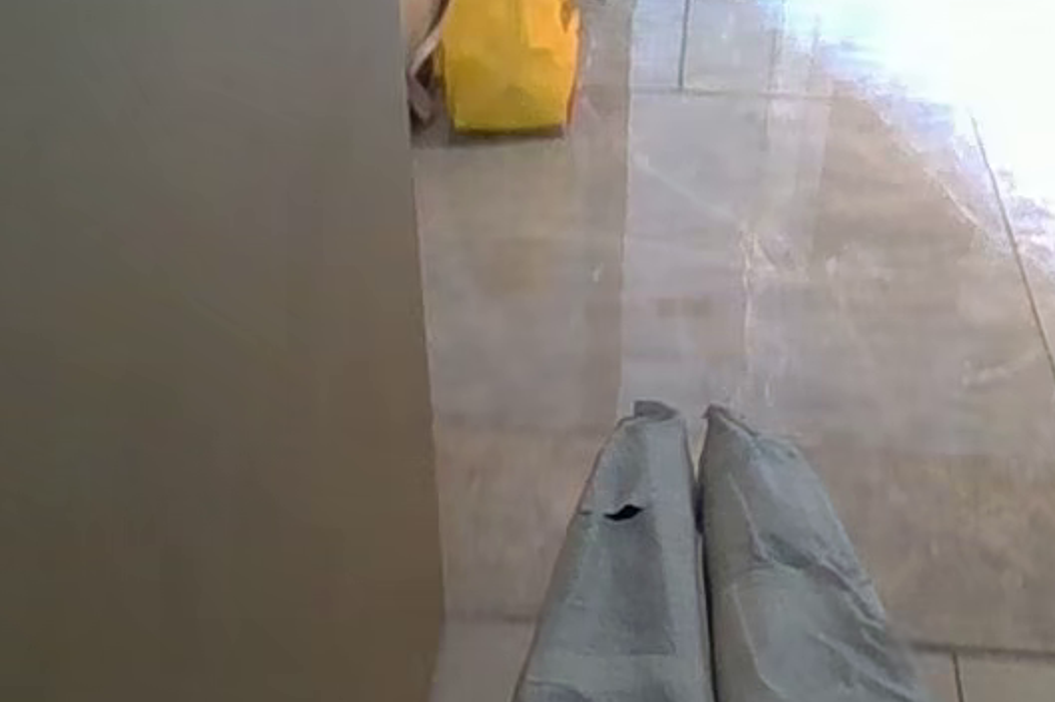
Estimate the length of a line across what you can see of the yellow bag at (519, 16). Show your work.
Actual size: about 18.4 cm
Endpoints: (445, 16), (579, 16)
Size in the image = 579 - 445 = 134 px
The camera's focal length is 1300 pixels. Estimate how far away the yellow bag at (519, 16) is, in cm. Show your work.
Depth = focal length * actual size / size in the image = 1300 * 18.4 / 134 = 178.5 cm
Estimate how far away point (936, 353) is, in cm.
137.8
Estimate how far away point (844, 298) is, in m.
1.46
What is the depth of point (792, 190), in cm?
166.2
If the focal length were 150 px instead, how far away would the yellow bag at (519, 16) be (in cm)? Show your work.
Depth = focal length * actual size / size in the image = 150 * 18.4 / 134 = 20.6 cm
